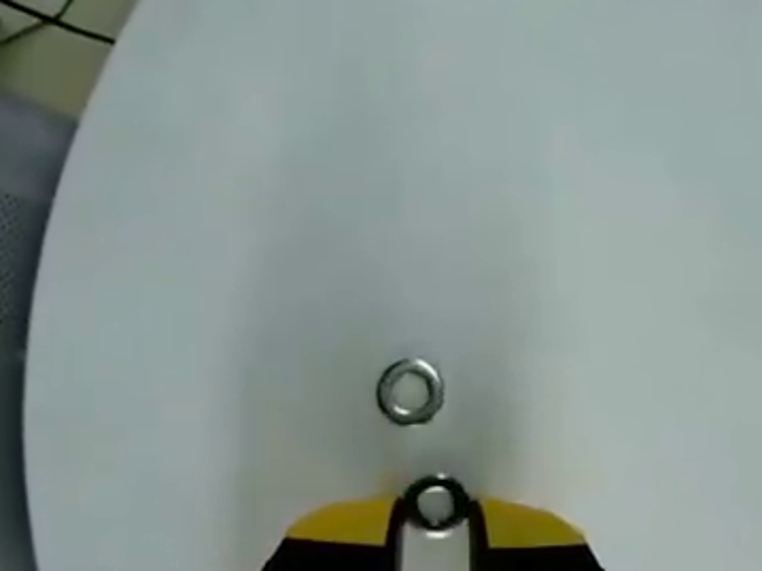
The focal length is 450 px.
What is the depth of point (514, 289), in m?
0.135
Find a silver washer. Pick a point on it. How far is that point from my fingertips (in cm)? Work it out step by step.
Where the fingertips would meet: pixel (430, 513), depth ≈ 12.5 cm
Silver washer: pixel (408, 370), depth ≈ 13.0 cm
Forward = object depth − fingertip depth = 13.0 − 12.5 = 0.5 cm
Right of the fingertips ≈ -0.7 cm
Down from the fingertips ≈ -4.4 cm
Straight-line distance = √(forward² + right² + down²) = √(0.5² + (-0.7)² + (-4.4)²) = 4.5 cm
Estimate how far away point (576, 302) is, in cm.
13.4
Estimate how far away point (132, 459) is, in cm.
12.5
